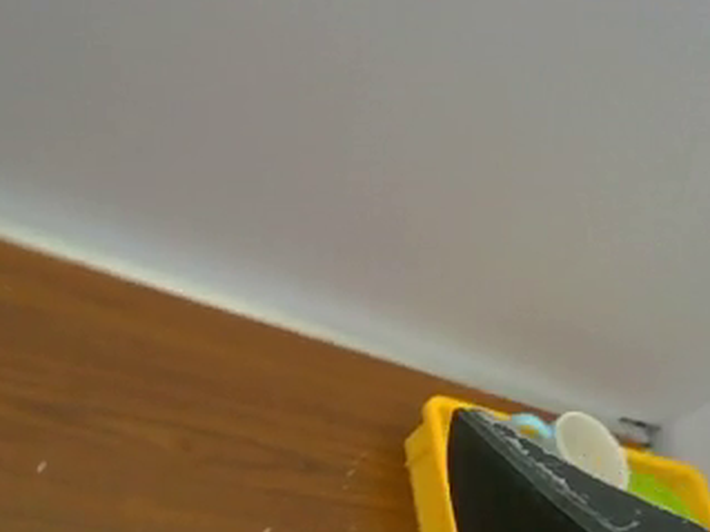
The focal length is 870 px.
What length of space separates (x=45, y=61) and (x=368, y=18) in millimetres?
246

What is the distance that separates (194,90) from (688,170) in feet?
1.420

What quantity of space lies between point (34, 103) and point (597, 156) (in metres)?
0.472

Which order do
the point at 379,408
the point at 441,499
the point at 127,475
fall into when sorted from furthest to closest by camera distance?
1. the point at 379,408
2. the point at 441,499
3. the point at 127,475

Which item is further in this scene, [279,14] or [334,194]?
[334,194]

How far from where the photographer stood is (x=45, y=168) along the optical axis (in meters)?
0.719

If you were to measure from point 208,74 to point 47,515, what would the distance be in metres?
0.352

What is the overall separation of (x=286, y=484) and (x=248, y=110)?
315mm

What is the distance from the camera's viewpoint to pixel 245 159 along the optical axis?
733mm

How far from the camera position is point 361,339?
900mm

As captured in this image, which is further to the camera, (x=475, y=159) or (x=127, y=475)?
(x=475, y=159)

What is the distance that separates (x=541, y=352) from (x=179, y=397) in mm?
434

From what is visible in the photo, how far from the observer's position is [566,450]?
84.3cm

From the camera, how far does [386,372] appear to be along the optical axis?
89.5 cm

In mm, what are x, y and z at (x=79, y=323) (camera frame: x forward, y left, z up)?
(715, 235, -49)

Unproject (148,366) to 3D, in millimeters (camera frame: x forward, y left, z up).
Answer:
(729, 178, -86)

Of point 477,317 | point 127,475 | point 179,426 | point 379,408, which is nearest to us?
point 127,475

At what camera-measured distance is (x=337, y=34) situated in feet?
2.147

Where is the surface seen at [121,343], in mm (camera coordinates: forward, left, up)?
(727, 201, -67)

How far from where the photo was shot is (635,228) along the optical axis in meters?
0.846

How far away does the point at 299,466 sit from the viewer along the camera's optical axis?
756mm

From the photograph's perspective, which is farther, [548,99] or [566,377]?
[566,377]

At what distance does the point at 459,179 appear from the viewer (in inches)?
30.55
